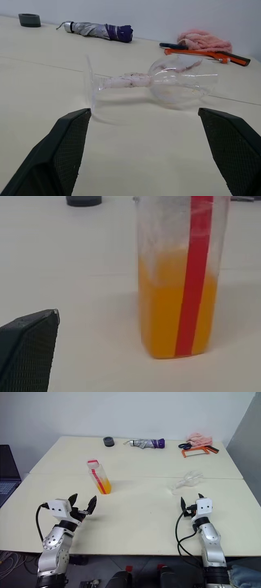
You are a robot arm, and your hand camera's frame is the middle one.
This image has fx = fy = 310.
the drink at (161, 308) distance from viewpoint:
188 mm
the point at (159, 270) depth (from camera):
177 mm
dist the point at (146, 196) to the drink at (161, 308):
65 mm
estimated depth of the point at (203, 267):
176 mm
